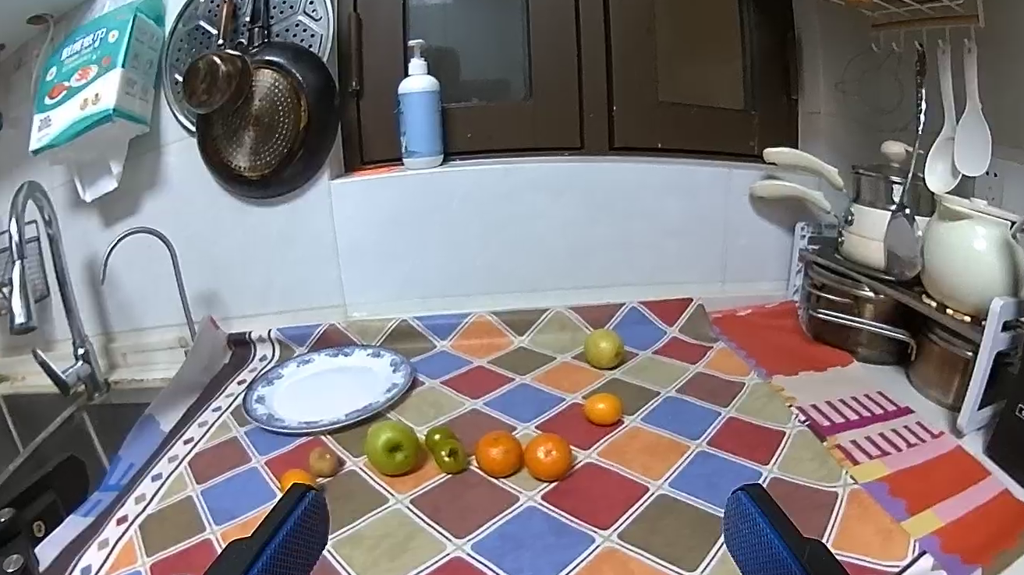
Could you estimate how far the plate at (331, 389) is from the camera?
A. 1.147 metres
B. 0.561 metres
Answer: B. 0.561 metres
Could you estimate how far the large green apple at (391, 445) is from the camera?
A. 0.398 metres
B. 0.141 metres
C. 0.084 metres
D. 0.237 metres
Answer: A. 0.398 metres
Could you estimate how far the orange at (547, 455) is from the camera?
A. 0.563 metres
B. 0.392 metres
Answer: B. 0.392 metres
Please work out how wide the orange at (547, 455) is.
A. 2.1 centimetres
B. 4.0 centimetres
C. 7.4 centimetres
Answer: B. 4.0 centimetres
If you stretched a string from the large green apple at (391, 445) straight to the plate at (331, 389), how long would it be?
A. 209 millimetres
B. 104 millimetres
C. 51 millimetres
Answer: A. 209 millimetres
